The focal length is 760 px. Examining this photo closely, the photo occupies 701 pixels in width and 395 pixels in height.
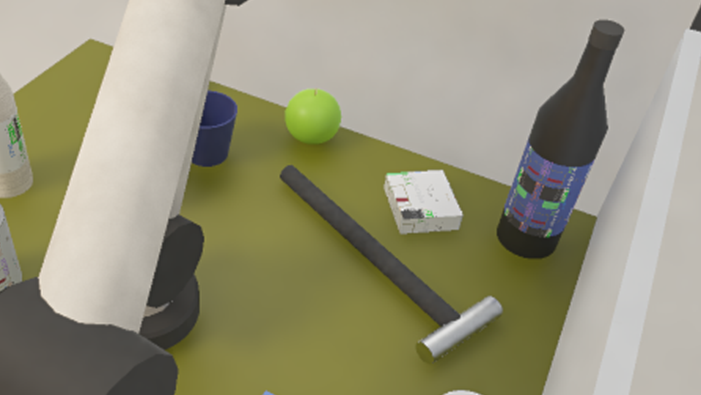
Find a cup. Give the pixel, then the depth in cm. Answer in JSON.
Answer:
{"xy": [214, 137], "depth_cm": 97.6}

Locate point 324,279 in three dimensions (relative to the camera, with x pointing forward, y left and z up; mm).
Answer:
(895, 32, -97)

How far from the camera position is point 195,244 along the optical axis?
76.0 cm

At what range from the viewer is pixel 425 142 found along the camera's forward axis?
1318 millimetres

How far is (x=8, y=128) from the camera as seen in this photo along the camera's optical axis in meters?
0.874

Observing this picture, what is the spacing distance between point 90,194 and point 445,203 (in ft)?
1.868

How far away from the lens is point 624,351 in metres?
0.516

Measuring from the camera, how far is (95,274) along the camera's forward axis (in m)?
0.463

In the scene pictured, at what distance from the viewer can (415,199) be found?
3.204ft

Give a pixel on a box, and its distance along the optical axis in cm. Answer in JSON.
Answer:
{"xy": [422, 202], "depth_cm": 97.3}

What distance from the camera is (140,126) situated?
0.513 metres

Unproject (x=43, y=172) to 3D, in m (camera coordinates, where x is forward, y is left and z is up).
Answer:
(0.974, 0.407, 0.034)

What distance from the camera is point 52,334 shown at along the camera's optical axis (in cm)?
43.7

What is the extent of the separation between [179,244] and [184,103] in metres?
0.225
